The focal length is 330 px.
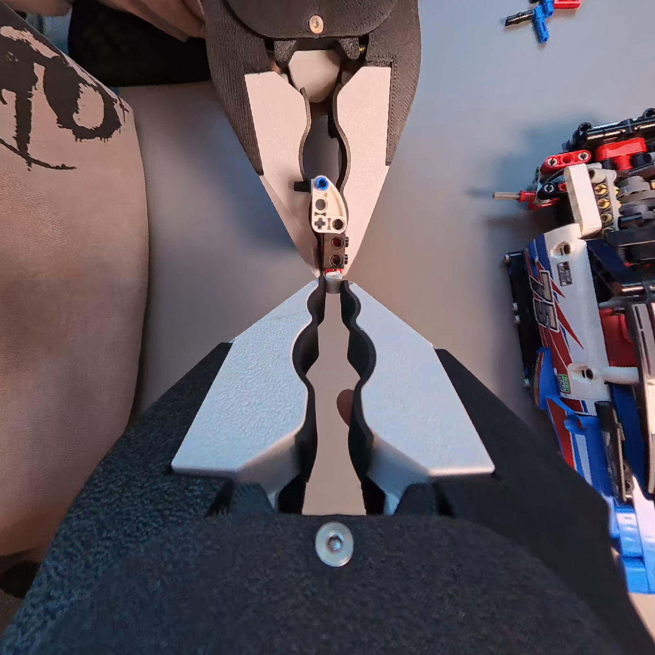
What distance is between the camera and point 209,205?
0.269 metres

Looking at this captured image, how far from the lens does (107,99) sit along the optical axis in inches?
10.00

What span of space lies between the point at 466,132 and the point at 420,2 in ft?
0.363

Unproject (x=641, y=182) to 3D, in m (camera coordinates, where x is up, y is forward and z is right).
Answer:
(0.078, 0.166, 0.167)

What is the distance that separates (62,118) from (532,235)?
33.0 cm

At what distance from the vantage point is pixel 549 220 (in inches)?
8.14

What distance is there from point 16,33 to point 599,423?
40.6 centimetres

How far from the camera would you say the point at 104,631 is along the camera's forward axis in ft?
0.144

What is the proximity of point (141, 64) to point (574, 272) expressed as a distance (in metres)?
0.361

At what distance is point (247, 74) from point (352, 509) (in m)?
0.257

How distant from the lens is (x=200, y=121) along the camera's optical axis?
0.274 m

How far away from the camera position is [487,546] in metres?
0.050

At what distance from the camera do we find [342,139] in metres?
0.153

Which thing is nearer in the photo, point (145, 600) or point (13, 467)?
point (145, 600)

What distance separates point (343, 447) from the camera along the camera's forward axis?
0.235 meters

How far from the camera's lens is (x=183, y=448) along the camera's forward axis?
0.227 ft

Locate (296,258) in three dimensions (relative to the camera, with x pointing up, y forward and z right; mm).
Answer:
(54, 249, -23)

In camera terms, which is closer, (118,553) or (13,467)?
(118,553)

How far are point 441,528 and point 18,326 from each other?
0.254 m

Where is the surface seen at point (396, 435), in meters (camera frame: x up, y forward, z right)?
(-0.023, 0.071, 0.015)
